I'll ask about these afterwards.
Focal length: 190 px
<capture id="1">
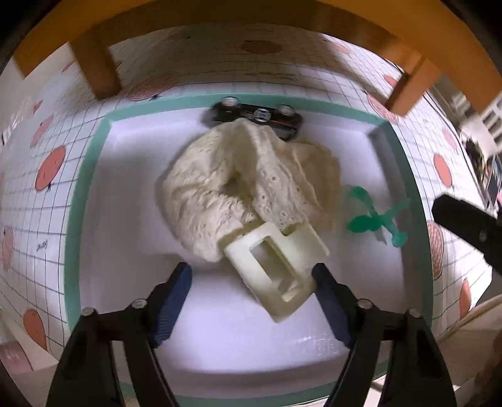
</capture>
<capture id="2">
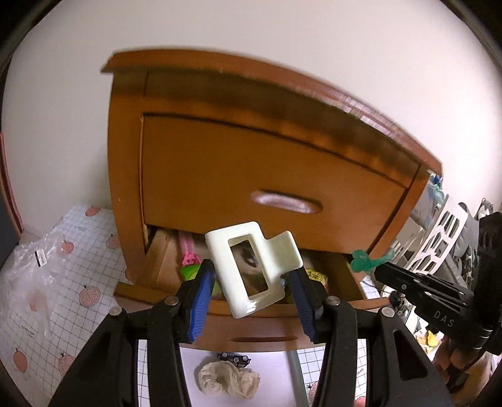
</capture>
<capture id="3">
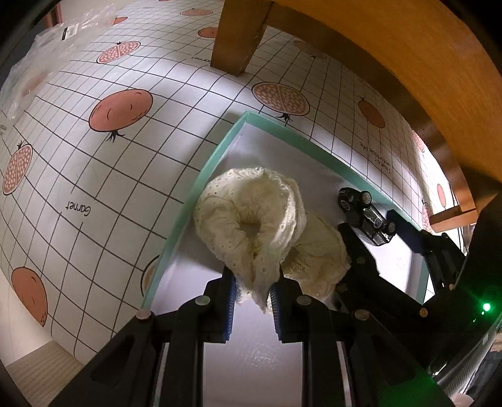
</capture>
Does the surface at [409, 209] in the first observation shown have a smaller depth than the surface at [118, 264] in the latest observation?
no
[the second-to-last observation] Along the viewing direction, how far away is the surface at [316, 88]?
13.8 centimeters
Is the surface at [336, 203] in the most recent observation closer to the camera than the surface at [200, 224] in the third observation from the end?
no
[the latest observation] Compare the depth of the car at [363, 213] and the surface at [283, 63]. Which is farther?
the surface at [283, 63]
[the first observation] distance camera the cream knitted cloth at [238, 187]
12.1 centimeters
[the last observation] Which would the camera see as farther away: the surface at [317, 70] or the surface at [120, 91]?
the surface at [317, 70]
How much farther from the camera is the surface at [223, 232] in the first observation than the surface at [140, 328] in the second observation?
4.7 centimeters
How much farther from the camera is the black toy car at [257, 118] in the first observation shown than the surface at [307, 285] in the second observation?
3.9 centimeters
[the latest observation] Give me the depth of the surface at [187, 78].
16.5 centimeters
